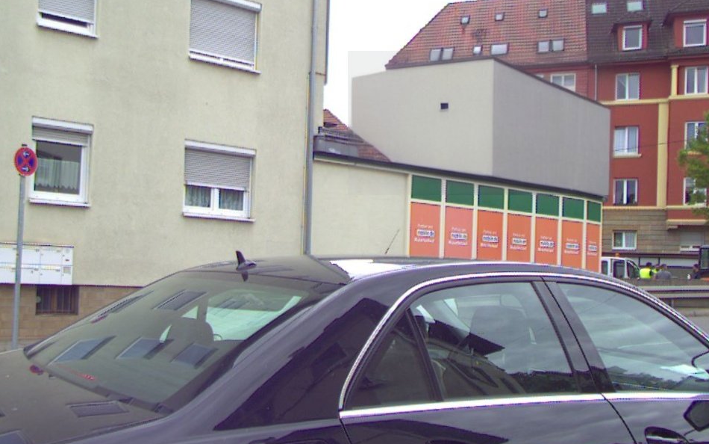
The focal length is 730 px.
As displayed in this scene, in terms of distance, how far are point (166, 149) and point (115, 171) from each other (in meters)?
1.14

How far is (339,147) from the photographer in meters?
16.2

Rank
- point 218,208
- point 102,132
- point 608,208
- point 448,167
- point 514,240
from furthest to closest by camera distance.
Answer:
point 608,208
point 514,240
point 448,167
point 218,208
point 102,132

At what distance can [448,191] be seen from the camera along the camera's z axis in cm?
1873

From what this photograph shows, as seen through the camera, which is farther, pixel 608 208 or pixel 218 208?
pixel 608 208

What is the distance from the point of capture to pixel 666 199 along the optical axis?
49170mm

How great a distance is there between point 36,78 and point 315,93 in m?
6.05

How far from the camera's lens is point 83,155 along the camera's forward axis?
1261cm

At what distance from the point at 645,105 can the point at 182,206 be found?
43257mm

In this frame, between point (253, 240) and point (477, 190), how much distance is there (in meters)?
6.99

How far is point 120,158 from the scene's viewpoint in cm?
1296

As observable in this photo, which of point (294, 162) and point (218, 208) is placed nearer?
point (218, 208)

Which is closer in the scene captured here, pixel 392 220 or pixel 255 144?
pixel 255 144

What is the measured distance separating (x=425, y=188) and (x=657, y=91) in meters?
37.5

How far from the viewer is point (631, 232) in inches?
1991

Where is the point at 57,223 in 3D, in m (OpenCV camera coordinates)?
(-5.14, 0.02, 12.19)

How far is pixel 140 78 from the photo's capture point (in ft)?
43.5

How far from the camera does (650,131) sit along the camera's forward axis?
50.6 metres

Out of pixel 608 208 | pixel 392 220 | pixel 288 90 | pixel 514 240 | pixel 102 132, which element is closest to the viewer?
pixel 102 132

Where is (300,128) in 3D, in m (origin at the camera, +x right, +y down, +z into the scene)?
(-1.17, -1.92, 15.71)

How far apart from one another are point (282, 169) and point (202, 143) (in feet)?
6.29

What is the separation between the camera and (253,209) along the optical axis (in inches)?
585

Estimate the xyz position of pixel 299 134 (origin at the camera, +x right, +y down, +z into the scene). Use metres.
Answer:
(-1.19, -1.78, 15.69)
